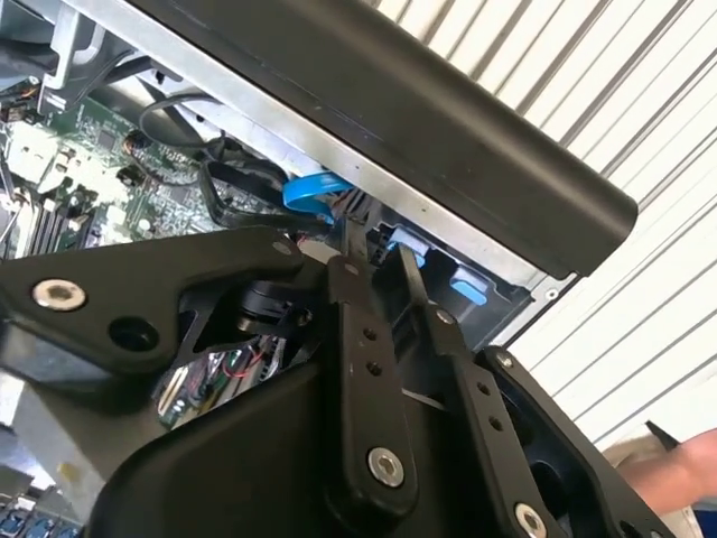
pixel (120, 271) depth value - 7.9 cm
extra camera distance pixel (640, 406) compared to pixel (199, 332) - 32.0 cm
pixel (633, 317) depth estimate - 36.6 cm
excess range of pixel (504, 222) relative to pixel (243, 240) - 4.5 cm
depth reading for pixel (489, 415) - 8.9 cm
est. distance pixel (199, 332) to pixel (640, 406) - 45.6 cm
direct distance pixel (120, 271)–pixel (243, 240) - 3.7 cm
